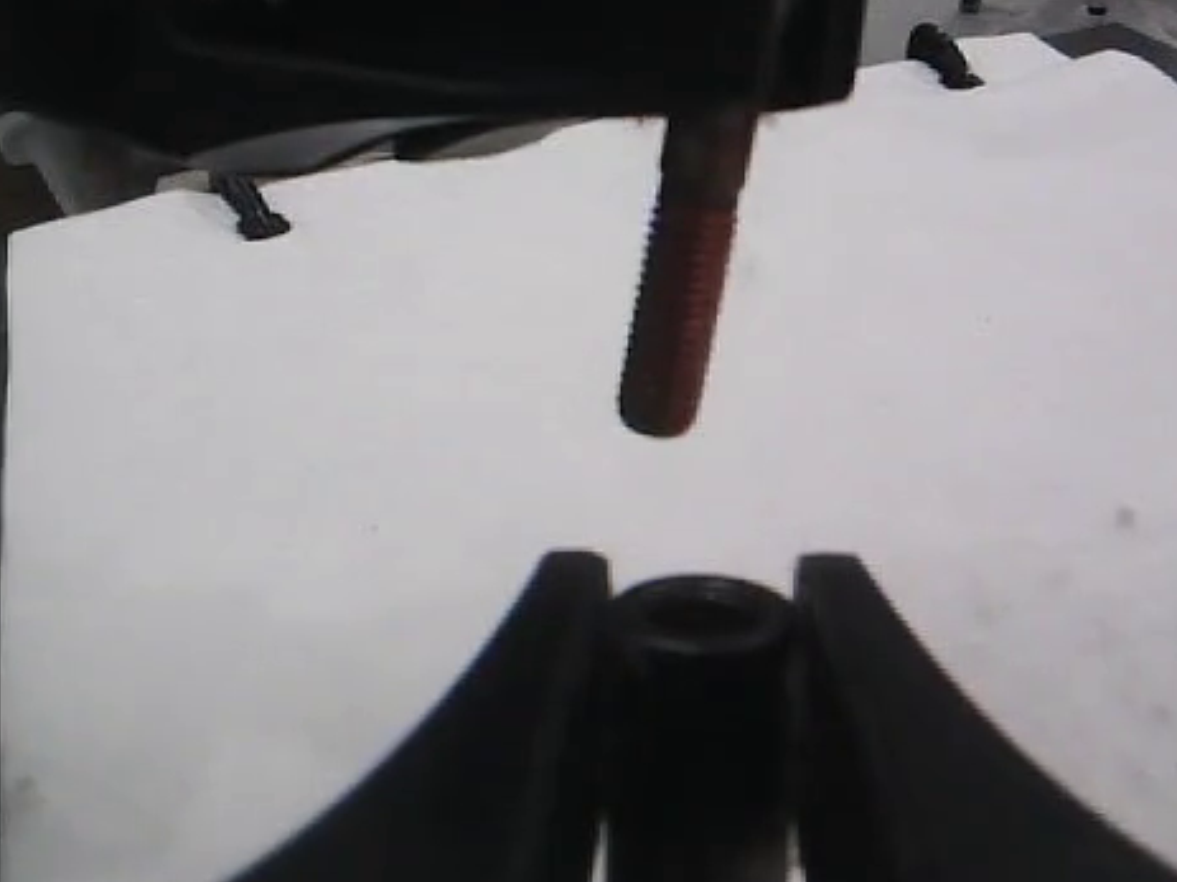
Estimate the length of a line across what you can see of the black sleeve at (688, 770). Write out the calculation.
Physical span ≈ 1.6 cm
Edge pixels: (610, 768), (793, 774)
Span in pixels = √((793 - 610)² + (774 - 768)²) = 183 px
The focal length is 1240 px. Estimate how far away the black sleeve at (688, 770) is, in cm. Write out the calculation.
Distance from the camera = focal length · physical span / span in pixels = 1240 · 1.6 / 183 = 10.8 cm
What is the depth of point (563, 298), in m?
0.544
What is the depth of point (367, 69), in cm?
14.1
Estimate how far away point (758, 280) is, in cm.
55.2
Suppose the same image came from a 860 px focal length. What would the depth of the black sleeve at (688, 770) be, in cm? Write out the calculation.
Distance from the camera = focal length · physical span / span in pixels = 860 · 1.6 / 183 = 7.5 cm
